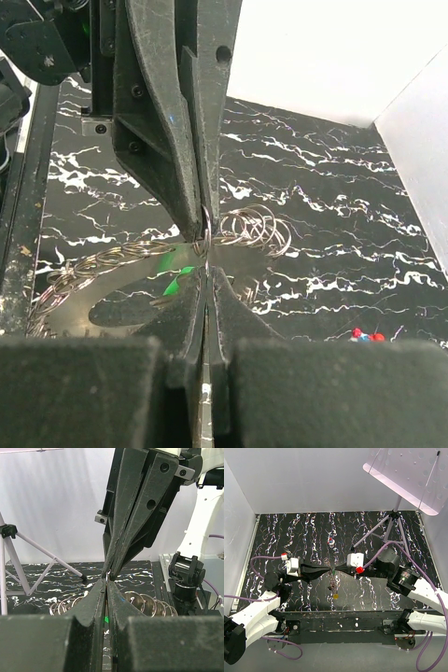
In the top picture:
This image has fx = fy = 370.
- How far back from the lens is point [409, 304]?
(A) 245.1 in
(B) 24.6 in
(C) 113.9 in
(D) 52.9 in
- (B)
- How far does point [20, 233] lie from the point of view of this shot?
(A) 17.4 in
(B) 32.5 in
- (A)
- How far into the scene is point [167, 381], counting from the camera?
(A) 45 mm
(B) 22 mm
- (A)
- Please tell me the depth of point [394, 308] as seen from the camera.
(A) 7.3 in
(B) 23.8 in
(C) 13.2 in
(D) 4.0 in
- (B)
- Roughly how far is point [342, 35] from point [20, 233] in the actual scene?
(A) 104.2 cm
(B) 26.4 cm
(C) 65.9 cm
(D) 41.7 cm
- (C)
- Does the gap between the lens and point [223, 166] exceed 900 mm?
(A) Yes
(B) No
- (B)
